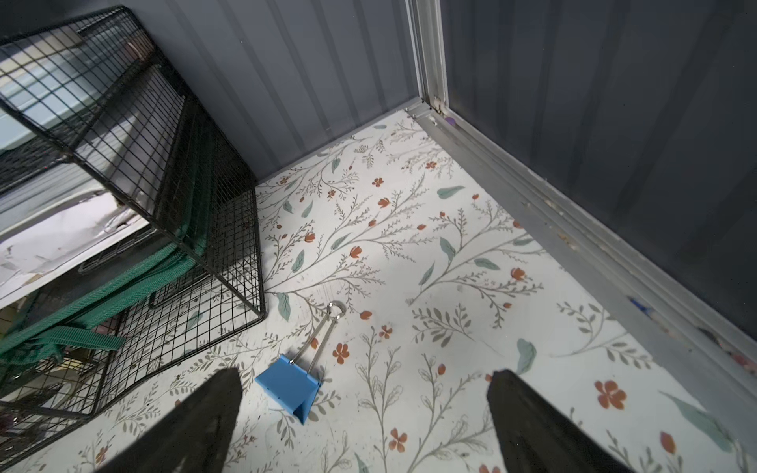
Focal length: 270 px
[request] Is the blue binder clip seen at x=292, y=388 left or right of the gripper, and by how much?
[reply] Left 6.4 cm
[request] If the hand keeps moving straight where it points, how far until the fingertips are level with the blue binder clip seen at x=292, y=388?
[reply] 8.4 cm
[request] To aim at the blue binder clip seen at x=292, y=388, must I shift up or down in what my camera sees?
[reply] Down
